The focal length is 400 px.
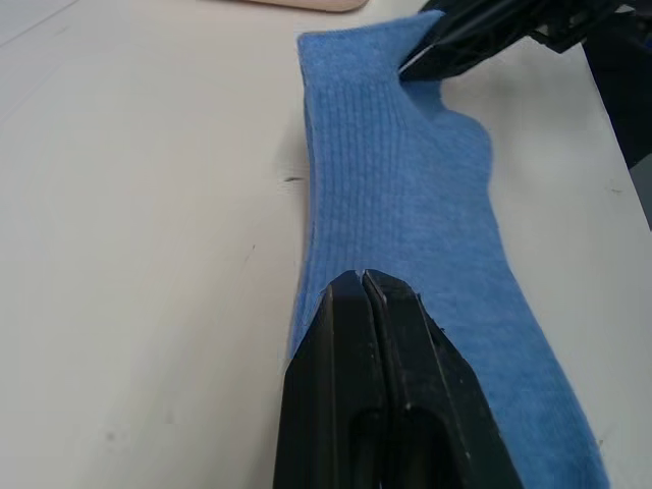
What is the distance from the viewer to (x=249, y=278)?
0.478 ft

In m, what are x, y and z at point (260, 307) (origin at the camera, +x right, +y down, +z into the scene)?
(-0.023, 0.022, 0.139)

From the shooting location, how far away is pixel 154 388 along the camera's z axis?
0.12 meters

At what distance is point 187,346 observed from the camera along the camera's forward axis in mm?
130

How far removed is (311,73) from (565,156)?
14.4cm

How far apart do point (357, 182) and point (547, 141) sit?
0.430 ft

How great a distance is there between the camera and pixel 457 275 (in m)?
0.14

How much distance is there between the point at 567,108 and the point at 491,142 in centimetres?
7.1

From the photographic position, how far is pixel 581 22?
0.17 metres

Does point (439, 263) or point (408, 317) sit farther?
point (439, 263)

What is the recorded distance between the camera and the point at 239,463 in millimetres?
110

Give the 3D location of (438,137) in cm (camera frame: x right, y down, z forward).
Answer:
(4.9, -4.7, 17.6)

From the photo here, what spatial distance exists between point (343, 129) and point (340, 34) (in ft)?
0.12

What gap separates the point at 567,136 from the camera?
0.22 metres

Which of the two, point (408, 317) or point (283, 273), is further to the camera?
point (283, 273)

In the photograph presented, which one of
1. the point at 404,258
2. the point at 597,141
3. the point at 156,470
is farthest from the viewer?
the point at 597,141

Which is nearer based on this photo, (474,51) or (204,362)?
(204,362)

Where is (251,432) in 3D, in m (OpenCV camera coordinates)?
(-0.022, 0.054, 0.115)

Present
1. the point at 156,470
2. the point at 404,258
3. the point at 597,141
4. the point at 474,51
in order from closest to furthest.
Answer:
the point at 156,470
the point at 404,258
the point at 474,51
the point at 597,141

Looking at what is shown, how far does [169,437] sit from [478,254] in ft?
0.38

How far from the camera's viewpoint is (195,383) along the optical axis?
0.403 feet

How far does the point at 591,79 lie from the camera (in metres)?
0.26

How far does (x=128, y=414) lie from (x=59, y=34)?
0.28 meters
